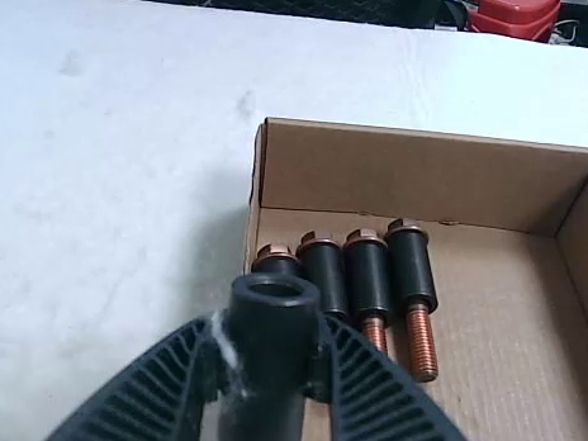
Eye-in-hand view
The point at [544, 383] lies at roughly 22 centimeters from the camera.
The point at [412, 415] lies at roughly 10 centimeters from the camera.
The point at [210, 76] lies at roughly 35 centimeters from the camera.
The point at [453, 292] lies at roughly 25 centimeters from the camera.
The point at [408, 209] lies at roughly 27 centimeters from the camera.
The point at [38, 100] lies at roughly 32 centimeters from the camera.
